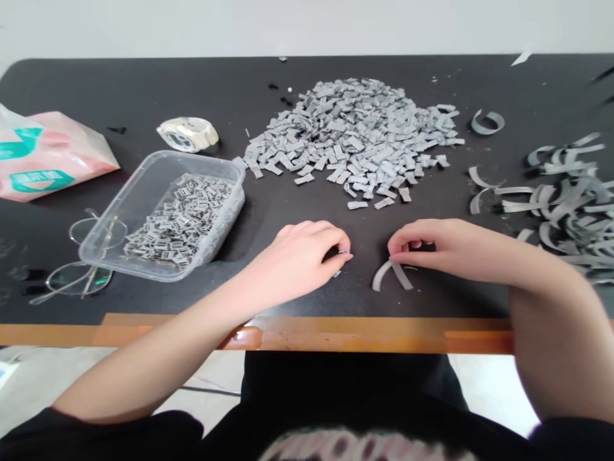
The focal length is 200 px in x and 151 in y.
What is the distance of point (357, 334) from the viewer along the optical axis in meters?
0.218

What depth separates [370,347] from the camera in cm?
21.3

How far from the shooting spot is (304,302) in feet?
0.775

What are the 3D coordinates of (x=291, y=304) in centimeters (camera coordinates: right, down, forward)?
(-1.7, 11.5, 23.5)

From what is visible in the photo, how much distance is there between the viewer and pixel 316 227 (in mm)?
210

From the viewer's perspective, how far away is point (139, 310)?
0.835ft

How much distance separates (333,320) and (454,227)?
0.178 m

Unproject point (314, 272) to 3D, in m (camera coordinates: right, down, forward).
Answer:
(0.007, 0.050, 0.177)

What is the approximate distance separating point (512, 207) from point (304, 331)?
0.323m

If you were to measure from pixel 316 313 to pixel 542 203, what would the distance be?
0.345 m

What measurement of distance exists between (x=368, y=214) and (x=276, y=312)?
0.636ft

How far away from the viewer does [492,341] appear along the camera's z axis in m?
0.207

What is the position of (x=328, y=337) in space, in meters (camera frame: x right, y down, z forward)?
(0.024, 0.155, 0.220)

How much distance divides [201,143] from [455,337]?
0.443m

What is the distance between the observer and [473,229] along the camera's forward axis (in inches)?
6.29

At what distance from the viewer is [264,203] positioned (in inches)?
10.77

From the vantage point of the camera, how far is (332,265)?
0.199 meters
